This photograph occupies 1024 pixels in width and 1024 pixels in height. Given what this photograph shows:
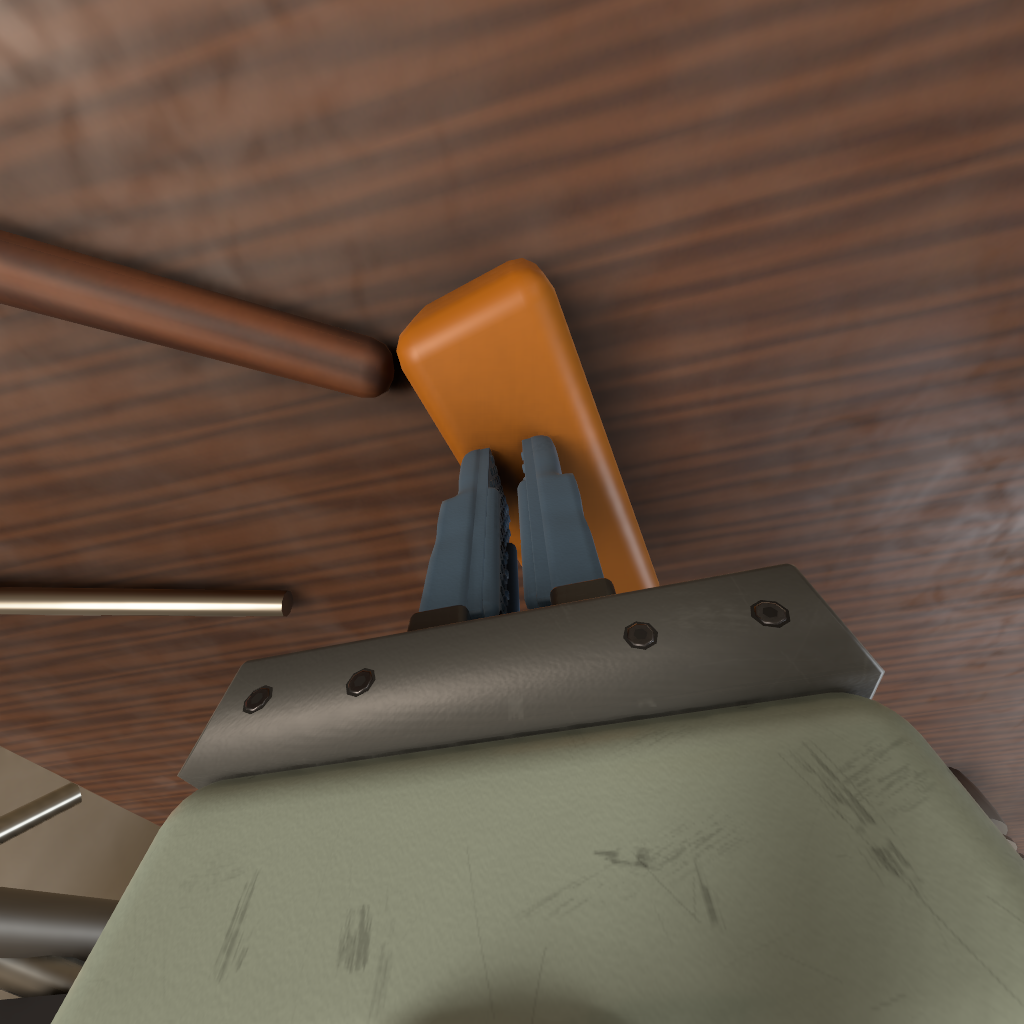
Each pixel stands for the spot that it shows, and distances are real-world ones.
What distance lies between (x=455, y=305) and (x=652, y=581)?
141 millimetres

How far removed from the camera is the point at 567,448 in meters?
0.147

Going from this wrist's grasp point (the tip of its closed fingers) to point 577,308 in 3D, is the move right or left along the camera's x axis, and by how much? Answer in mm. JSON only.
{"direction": "right", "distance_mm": 26}

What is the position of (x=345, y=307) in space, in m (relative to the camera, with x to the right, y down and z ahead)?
(-0.068, -0.083, 0.169)

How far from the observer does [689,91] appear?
0.135 meters

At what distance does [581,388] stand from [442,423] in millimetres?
48

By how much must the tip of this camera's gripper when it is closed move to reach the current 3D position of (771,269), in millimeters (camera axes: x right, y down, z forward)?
(102, -83, 12)

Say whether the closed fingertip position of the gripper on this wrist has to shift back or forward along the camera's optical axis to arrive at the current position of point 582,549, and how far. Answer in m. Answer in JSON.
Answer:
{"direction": "back", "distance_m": 0.062}

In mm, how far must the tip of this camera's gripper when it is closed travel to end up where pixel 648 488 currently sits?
101

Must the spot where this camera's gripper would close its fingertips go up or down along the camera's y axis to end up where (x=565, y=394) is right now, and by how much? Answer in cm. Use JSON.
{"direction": "up", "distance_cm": 2.5}

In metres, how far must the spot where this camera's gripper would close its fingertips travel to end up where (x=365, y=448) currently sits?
0.092

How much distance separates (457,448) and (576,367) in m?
0.049

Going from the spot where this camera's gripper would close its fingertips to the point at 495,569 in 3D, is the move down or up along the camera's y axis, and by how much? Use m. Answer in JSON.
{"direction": "down", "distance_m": 0.026}

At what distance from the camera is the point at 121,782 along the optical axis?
40.1cm

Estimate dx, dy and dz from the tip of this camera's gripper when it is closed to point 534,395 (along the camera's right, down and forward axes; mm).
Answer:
(6, -25, -17)

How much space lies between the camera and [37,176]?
0.142 meters

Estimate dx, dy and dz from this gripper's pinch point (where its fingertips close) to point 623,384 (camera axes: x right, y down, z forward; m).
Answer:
(0.050, -0.045, 0.037)

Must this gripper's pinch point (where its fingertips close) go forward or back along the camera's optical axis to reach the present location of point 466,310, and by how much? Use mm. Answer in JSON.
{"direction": "back", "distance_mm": 30}

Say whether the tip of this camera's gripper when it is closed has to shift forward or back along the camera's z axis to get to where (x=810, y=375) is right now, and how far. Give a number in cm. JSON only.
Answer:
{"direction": "forward", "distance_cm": 3.7}

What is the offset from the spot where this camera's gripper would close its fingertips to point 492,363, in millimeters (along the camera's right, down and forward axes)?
(-7, -33, -24)
